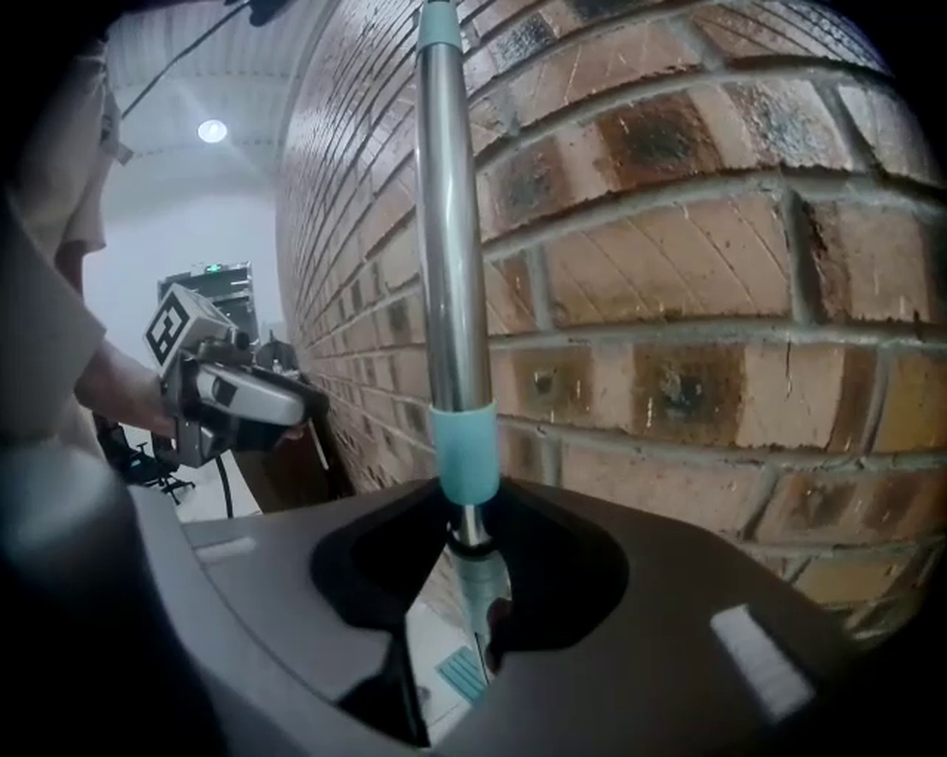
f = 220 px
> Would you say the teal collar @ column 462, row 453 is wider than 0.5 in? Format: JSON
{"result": true}
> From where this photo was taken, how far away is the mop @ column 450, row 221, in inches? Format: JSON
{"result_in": 2.7}
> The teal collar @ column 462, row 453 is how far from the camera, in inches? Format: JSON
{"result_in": 3.2}
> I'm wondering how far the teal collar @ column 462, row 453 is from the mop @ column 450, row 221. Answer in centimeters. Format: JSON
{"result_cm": 8.3}
